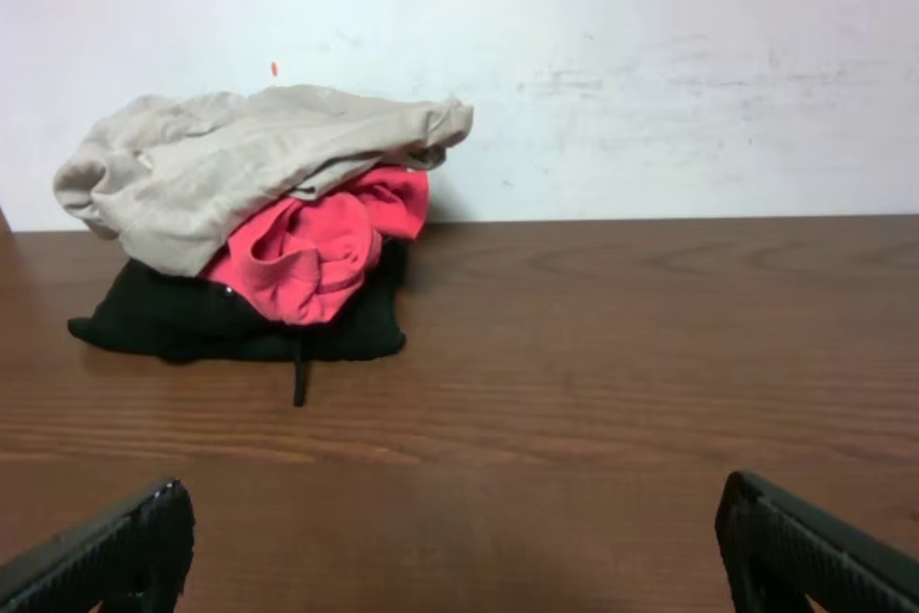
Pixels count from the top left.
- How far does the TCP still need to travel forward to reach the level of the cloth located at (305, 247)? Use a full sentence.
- Depth-wise, along the approach, the cloth located at (305, 247) lies in front of the fingers by 256 mm.
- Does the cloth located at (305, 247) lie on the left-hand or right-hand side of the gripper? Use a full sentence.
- Horizontally, the cloth located at (305, 247) is offset from the gripper to the left.
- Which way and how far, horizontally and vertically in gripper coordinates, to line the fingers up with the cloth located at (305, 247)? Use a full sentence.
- To center the cloth located at (305, 247) on the tool axis, the gripper moves 87 mm left and 47 mm down.
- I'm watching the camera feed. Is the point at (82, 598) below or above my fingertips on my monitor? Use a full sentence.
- The point at (82, 598) appears below the fingertips in the image.
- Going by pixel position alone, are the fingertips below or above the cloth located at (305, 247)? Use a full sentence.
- The fingertips appear below the cloth located at (305, 247) in the 2D image.
